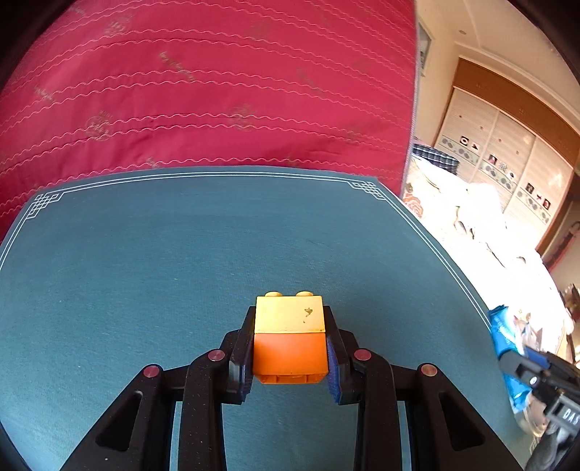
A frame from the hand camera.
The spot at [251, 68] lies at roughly 14 in from the camera.
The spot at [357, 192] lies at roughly 16 in from the camera.
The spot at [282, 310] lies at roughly 4 in from the camera.
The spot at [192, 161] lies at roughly 16 in from the camera.
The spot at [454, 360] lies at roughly 7 in from the camera.
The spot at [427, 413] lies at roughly 2 in from the camera.
